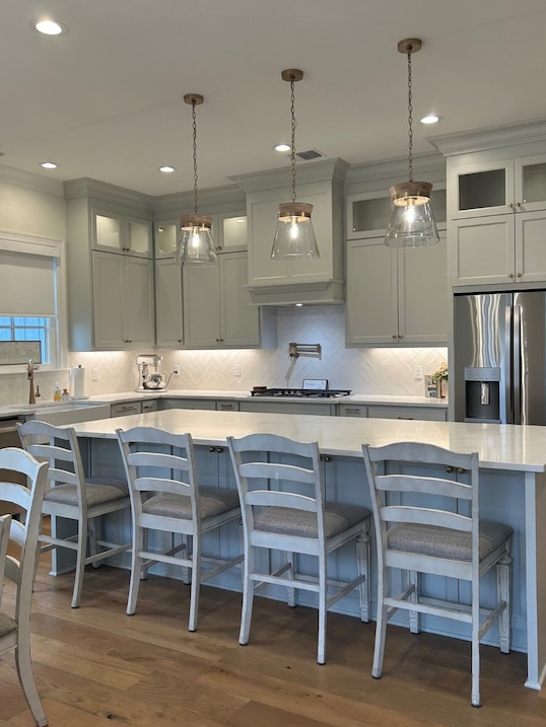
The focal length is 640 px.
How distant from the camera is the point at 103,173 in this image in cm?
555

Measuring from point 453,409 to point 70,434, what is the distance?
276cm

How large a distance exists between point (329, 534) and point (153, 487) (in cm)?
90

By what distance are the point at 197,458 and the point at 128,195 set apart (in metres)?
3.52

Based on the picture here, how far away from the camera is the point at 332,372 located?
5.98m

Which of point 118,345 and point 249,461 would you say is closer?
point 249,461

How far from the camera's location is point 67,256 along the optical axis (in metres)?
5.96

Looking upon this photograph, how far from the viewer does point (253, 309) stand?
19.8 feet

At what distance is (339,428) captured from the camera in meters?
3.38

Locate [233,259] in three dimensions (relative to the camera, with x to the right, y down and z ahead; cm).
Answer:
(-38, -101, 614)

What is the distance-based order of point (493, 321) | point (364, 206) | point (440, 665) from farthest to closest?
point (364, 206) > point (493, 321) > point (440, 665)

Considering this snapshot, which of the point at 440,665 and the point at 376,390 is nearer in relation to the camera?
the point at 440,665

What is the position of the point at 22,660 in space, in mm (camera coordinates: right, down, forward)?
(-852, 1013, 2213)

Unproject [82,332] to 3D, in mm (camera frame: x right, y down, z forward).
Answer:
(-1744, -290, 5883)

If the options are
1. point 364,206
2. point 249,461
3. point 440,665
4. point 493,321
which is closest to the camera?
point 440,665

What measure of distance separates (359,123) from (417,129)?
44 cm

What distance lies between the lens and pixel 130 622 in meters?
3.12

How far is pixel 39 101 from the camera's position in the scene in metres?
3.85

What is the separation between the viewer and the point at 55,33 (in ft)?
9.82

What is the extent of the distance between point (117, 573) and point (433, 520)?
2172 mm

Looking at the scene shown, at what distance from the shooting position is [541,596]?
2497 mm

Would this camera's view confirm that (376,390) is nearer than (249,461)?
No

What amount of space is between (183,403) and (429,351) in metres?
2.35
